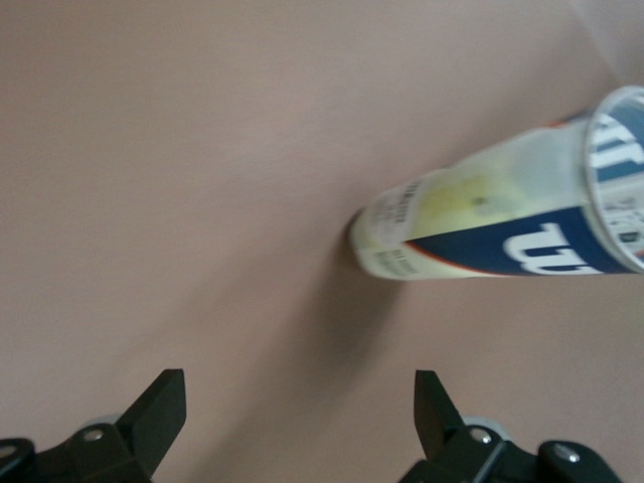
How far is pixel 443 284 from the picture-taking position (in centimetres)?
36.2

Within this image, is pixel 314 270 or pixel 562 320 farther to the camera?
pixel 562 320

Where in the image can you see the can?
(503,226)

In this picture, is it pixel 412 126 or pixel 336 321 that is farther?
pixel 412 126

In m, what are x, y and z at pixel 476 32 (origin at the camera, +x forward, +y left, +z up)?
(0.408, -0.160, 0.225)

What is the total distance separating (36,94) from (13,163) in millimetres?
49

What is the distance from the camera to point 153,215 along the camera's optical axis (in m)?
0.274

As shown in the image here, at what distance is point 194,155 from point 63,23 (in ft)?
0.393

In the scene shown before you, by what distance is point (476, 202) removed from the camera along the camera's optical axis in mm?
207

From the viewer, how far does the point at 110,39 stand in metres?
0.274

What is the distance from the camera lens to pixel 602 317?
17.35 inches

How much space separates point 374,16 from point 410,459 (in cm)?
39.9

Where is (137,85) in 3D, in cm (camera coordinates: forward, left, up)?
(27.8, 13.5, 11.6)

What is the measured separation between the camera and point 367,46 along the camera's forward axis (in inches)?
13.98

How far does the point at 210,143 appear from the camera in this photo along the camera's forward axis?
11.57 inches

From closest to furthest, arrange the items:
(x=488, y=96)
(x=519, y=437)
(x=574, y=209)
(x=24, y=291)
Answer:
1. (x=574, y=209)
2. (x=24, y=291)
3. (x=519, y=437)
4. (x=488, y=96)

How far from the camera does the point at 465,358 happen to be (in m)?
0.364

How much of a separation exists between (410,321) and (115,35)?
0.320 metres
